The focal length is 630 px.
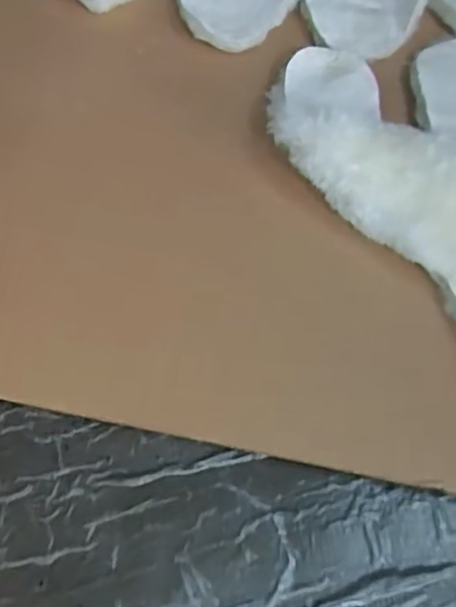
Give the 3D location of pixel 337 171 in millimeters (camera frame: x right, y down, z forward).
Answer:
(62, -75, 348)

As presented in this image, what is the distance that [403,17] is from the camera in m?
0.422

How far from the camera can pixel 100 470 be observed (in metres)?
0.324

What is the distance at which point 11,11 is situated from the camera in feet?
1.470

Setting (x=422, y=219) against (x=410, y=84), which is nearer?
(x=422, y=219)

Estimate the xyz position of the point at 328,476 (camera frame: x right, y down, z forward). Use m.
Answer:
(0.049, 0.084, 0.326)

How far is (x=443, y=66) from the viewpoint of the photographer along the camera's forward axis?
41.2cm

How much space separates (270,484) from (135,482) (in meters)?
0.067

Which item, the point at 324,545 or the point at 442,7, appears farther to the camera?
the point at 442,7

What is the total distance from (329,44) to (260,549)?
0.313 meters

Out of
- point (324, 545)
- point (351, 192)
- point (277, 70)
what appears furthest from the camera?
point (277, 70)

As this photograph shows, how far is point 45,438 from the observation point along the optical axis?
0.329m

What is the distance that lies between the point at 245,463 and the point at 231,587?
54 millimetres

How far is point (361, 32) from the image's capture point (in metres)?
0.420

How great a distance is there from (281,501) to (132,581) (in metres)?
0.078

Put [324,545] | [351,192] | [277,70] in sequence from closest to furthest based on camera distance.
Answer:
[324,545] < [351,192] < [277,70]

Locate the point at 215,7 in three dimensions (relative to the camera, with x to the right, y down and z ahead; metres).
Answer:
(-0.009, -0.212, 0.424)

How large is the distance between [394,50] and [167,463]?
1.013 feet

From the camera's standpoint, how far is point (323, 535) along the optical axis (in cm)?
31.6

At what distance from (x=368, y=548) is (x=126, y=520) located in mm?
115

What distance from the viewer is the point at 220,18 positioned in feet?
1.376

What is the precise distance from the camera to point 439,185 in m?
0.339

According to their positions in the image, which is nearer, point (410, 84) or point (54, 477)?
point (54, 477)
